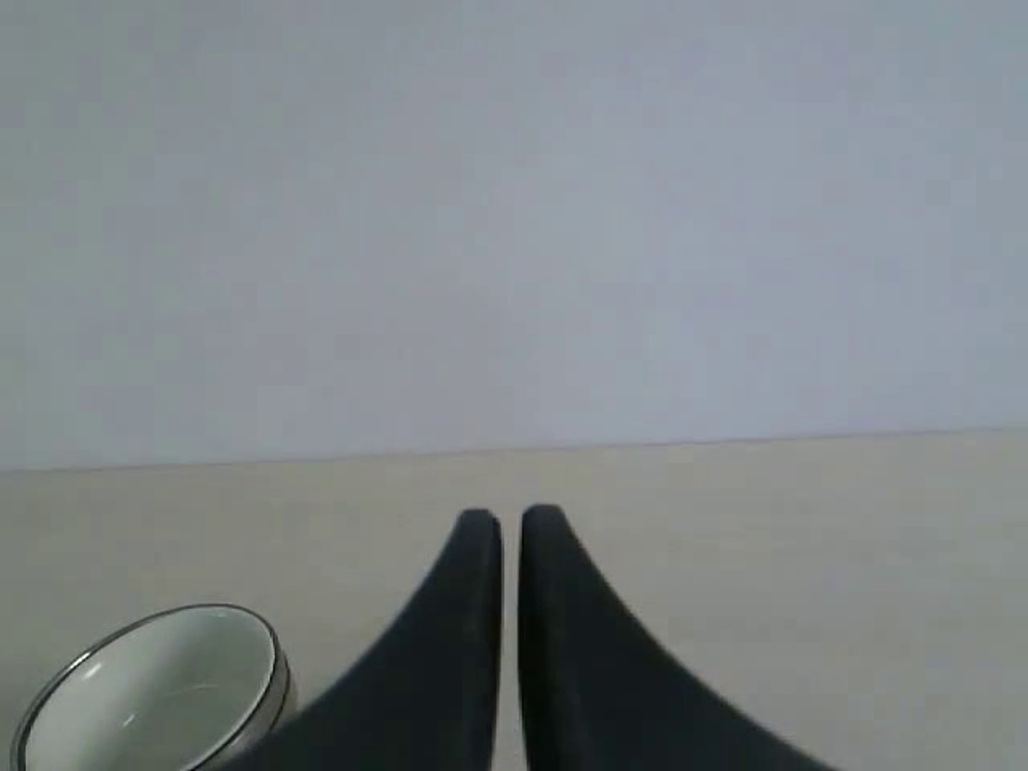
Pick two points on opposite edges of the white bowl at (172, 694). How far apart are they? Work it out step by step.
Real size ~ 13.6 cm
Opposite edges: (45, 687), (291, 687)
Apparent size = 291 - 45 = 246 px
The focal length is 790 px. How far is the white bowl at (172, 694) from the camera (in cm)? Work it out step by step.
Depth = focal length * real size / apparent size = 790 * 13.6 / 246 = 43.7 cm
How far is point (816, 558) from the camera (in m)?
0.577
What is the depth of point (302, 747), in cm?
6.0
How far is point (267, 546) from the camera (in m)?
0.690
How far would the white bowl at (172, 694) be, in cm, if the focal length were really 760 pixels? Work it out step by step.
Depth = focal length * real size / apparent size = 760 * 13.6 / 246 = 42.0 cm
